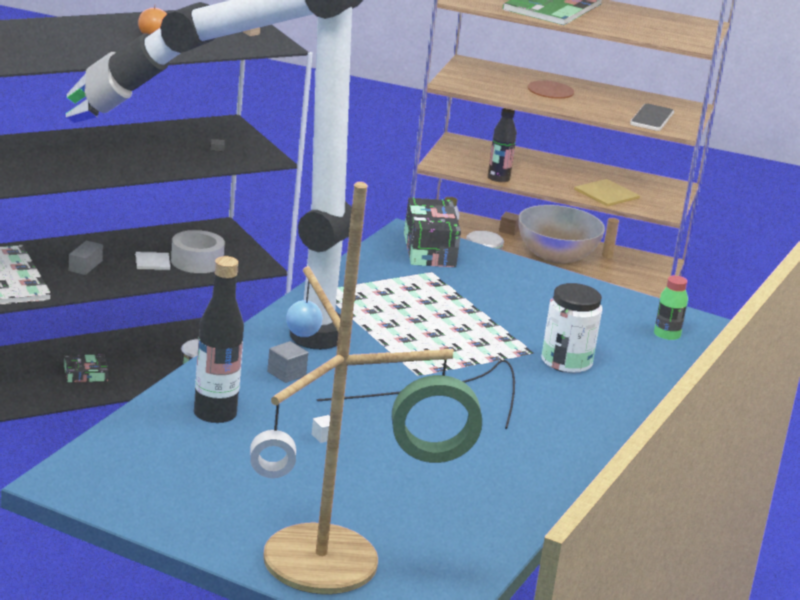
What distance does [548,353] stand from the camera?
2.826m

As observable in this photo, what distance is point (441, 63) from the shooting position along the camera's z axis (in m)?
5.775

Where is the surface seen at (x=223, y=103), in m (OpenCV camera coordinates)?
(-0.517, -0.576, 5.529)

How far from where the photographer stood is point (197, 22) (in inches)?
108.80

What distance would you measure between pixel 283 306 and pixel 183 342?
1266 mm

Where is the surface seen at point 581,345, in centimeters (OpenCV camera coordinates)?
(26.9, 6.8, 280.2)

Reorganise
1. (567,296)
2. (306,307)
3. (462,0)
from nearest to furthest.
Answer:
(306,307) < (567,296) < (462,0)

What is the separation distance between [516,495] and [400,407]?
36.9 cm

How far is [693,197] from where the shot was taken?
420.6 centimetres

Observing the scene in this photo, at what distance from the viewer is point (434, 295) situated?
3018mm

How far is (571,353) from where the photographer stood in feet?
9.205

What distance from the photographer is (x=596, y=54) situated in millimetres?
5626

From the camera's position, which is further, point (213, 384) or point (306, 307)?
point (213, 384)

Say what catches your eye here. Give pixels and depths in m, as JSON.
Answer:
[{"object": "bottle", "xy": [220, 349], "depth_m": 2.531}, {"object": "jar", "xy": [572, 328], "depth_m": 2.788}]

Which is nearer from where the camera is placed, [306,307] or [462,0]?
[306,307]

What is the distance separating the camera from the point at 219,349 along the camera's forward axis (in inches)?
99.64

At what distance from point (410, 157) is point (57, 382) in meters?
1.663

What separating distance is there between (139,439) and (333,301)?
41.7 cm
